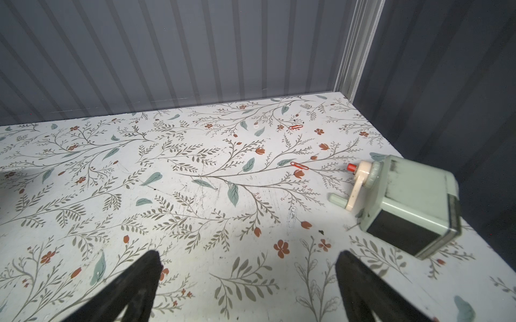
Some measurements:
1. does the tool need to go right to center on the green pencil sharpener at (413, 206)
yes
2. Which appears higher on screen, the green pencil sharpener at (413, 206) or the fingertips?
the green pencil sharpener at (413, 206)
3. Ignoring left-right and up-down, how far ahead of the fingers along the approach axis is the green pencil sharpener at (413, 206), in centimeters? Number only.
6.3
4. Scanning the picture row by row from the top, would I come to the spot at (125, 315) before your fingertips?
no
